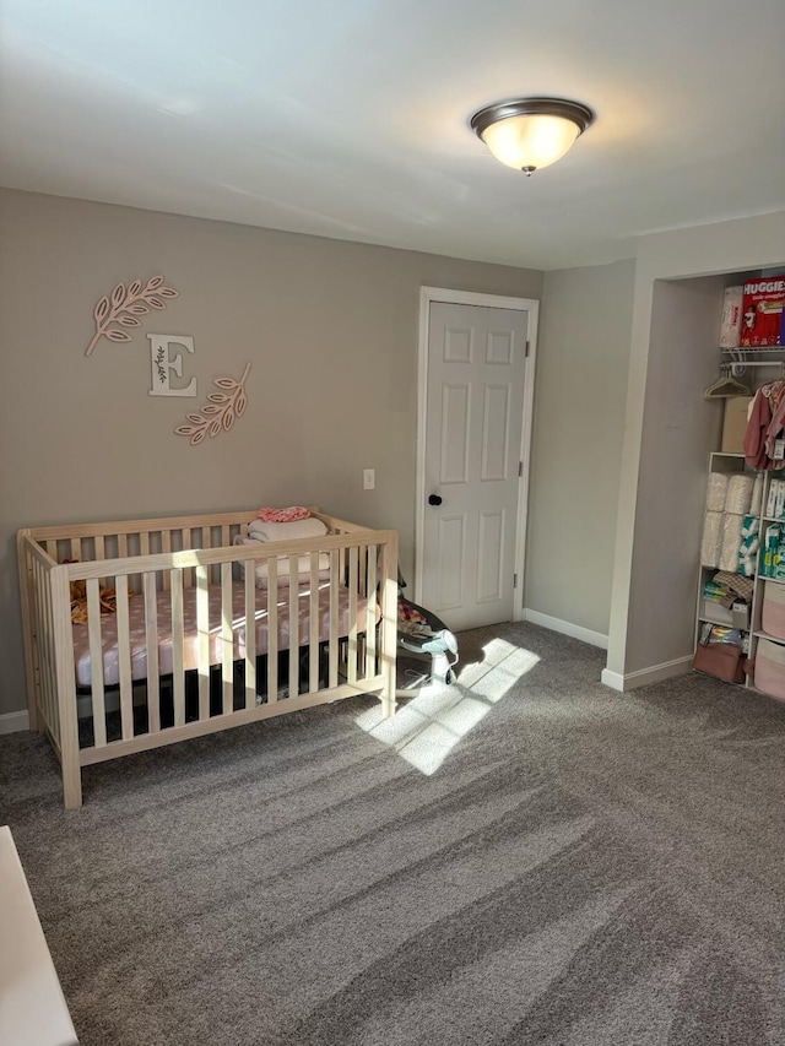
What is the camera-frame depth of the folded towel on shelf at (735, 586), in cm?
385.5
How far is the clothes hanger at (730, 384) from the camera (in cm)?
374.4
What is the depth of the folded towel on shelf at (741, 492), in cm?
375.2
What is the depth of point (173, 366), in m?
3.326
